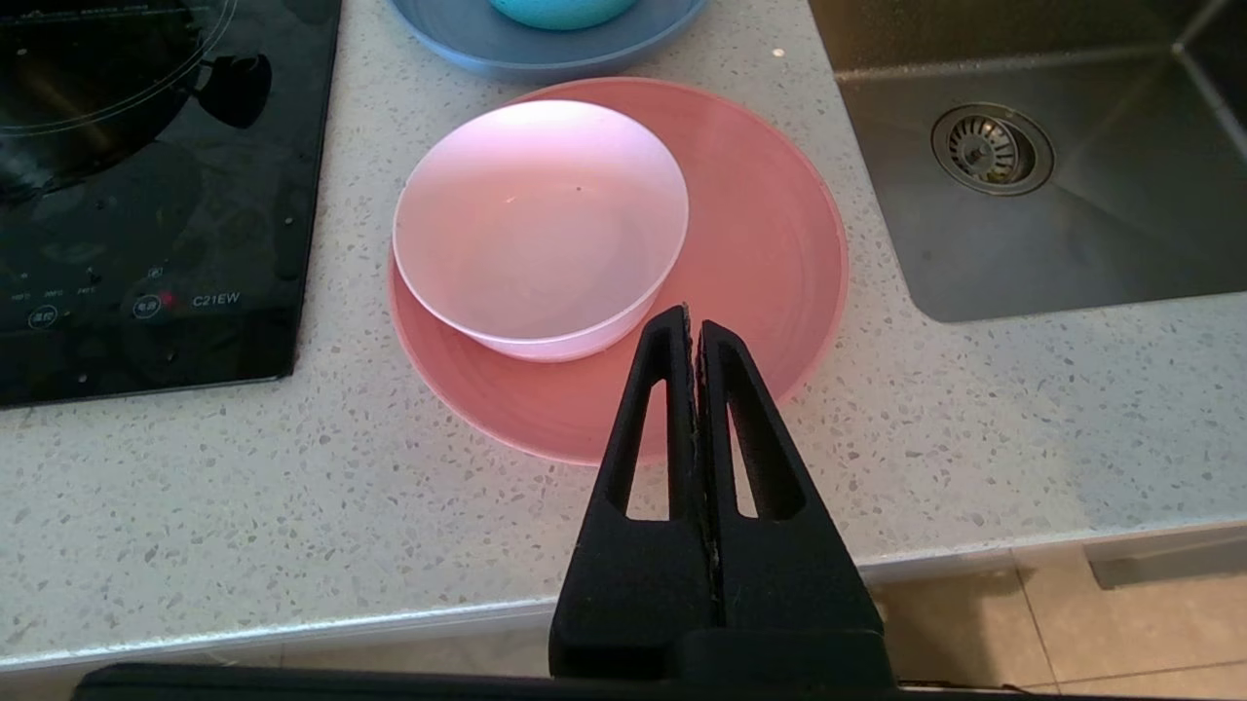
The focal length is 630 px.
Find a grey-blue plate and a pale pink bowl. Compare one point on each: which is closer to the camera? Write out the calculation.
Grey-blue plate: pixel (495, 47), depth ≈ 36.1 cm
Pale pink bowl: pixel (543, 202), depth ≈ 31.3 cm
Compare the depths: 31.3 < 36.1
Closer: pale pink bowl
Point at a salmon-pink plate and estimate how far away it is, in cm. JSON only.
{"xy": [760, 276], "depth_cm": 29.2}
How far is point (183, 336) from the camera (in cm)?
30.5
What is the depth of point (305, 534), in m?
0.272
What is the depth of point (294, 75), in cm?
36.8
